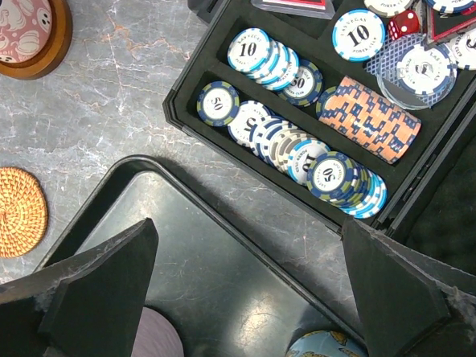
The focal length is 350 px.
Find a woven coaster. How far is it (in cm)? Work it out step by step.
Position in the image: (6, 202)
Opposite edges: (7, 167), (7, 256)
Apparent size = 256 - 167 = 89 px
Real size ~ 9.8 cm
Depth = focal length * real size / apparent size = 350 * 9.8 / 89 = 38.5 cm
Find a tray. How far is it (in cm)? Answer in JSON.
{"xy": [238, 309], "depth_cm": 34.9}
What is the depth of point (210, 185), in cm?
34.9
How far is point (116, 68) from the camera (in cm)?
36.0
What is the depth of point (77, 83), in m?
0.367
